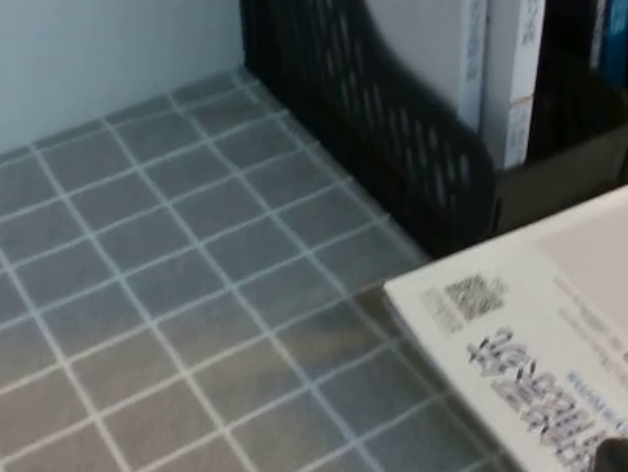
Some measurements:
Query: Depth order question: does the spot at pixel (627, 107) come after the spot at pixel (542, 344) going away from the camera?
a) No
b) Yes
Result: b) Yes
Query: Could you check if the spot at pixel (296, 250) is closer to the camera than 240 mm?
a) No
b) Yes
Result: a) No
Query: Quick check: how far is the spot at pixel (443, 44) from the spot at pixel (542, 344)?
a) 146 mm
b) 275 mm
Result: a) 146 mm
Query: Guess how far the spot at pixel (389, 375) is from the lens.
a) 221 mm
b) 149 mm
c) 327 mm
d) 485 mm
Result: d) 485 mm
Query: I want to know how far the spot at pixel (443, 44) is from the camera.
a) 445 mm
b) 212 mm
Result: a) 445 mm
